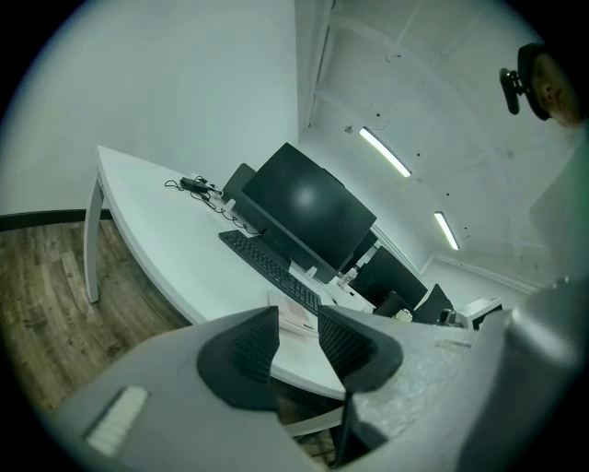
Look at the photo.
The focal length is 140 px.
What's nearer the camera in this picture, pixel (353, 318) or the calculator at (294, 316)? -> pixel (353, 318)
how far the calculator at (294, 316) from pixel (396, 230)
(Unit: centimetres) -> 367.1
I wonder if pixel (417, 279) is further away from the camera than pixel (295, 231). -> yes
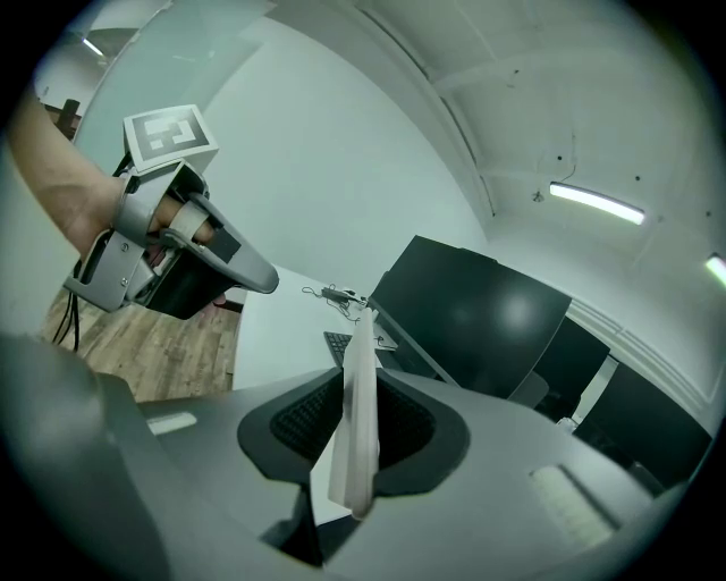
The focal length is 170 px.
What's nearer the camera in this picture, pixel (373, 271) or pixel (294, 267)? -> pixel (294, 267)
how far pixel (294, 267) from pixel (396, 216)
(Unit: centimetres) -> 112.3
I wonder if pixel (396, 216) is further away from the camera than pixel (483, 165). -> no
